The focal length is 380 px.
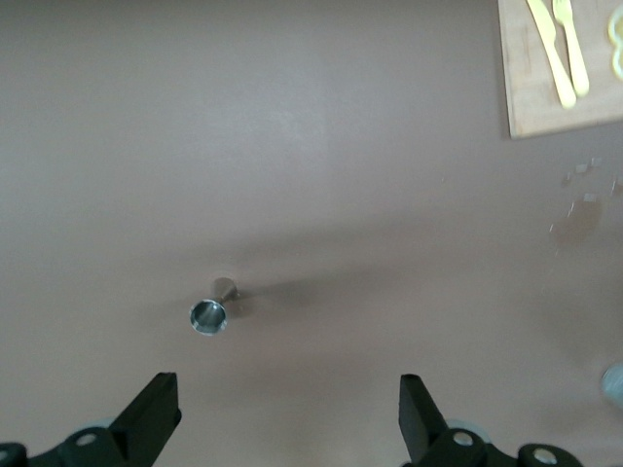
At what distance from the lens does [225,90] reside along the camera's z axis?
541 millimetres

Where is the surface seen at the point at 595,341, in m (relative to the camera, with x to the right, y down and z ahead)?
(0.492, 0.181, 0.656)

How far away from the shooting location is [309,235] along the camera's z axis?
1.941 ft

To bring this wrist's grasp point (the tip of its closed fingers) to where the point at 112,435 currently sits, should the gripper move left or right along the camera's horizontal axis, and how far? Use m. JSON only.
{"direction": "left", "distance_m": 0.049}

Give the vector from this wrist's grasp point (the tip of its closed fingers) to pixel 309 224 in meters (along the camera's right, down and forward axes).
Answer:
(0.001, -0.083, 0.424)

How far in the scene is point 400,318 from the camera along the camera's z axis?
62.9 centimetres

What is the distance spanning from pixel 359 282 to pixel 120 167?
0.405 meters

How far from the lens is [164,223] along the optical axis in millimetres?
575

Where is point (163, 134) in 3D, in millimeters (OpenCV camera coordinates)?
(-222, -151, 548)

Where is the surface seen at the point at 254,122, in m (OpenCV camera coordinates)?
(-0.089, -0.170, 0.552)

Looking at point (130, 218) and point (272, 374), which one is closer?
point (130, 218)

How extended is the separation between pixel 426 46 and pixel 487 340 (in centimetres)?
48.4

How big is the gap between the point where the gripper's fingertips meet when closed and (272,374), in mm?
504

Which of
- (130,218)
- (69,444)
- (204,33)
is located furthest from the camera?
(130,218)

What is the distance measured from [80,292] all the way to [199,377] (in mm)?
233

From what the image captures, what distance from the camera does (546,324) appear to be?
0.645 meters

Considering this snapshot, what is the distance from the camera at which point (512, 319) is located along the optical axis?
2.098 ft

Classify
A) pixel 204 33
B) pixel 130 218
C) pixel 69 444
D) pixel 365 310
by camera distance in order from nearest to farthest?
pixel 69 444 → pixel 204 33 → pixel 130 218 → pixel 365 310

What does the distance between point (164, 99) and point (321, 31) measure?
24.4 centimetres

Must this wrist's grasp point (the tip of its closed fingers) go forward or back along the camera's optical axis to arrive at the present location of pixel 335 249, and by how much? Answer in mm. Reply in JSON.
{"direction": "forward", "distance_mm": 434}

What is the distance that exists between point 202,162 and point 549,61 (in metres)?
0.523

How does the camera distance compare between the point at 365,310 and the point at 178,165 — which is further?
the point at 365,310

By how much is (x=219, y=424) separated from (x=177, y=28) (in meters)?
0.629

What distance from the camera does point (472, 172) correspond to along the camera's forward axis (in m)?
0.585

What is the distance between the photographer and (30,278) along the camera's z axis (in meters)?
0.579

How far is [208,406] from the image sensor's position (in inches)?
25.21

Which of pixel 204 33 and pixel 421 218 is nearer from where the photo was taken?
pixel 204 33
